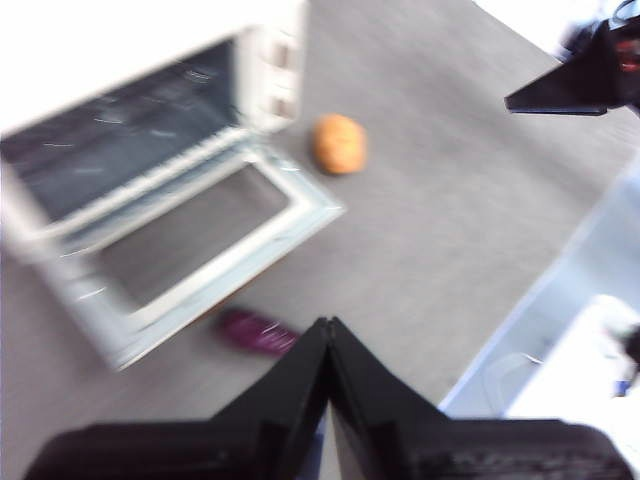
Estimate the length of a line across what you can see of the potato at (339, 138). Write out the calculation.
Physical span ≈ 8.1 cm
Edge pixels: (339, 114), (339, 174)
Span in the image = 174 − 114 = 60 px
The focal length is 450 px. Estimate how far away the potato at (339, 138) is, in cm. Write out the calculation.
Depth = focal length × physical span ÷ span in the image = 450 × 8.1 ÷ 60 = 60.8 cm
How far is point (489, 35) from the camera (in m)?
0.824
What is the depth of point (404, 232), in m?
0.596
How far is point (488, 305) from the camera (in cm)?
56.2
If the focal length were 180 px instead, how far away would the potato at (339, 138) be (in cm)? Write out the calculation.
Depth = focal length × physical span ÷ span in the image = 180 × 8.1 ÷ 60 = 24.3 cm
